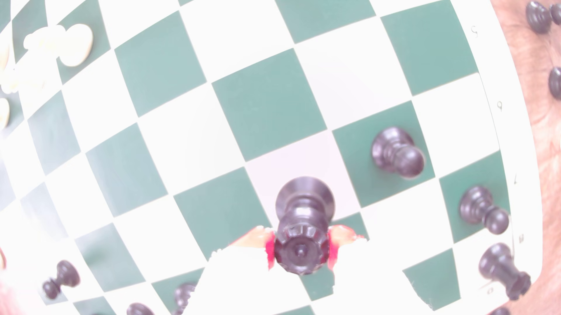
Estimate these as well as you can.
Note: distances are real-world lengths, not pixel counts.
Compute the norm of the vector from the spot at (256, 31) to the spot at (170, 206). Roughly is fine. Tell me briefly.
It comes to 9 cm.
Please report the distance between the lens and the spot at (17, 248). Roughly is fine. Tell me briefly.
I'd estimate 17 cm.
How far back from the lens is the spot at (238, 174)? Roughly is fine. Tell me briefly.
Its depth is about 15 cm.
